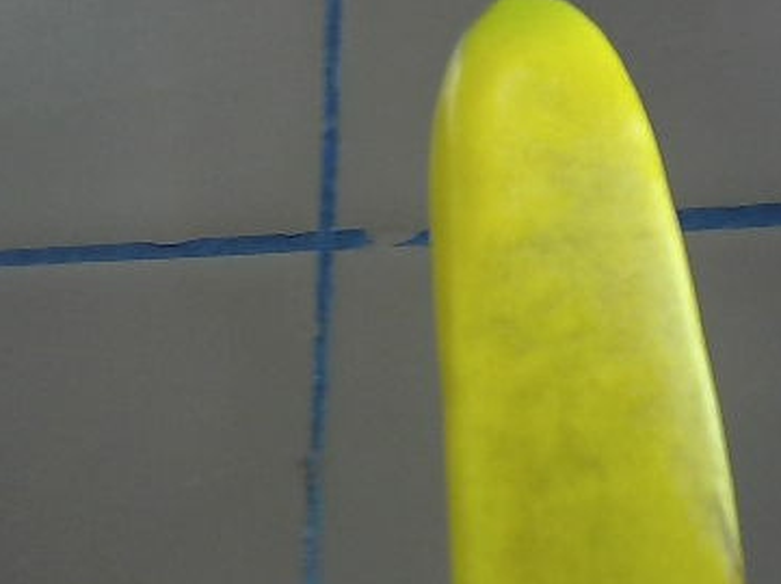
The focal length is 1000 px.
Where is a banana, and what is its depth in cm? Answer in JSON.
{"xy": [598, 580], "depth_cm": 11.5}
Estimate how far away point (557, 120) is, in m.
0.14
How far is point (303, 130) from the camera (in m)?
0.52
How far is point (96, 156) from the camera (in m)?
0.57
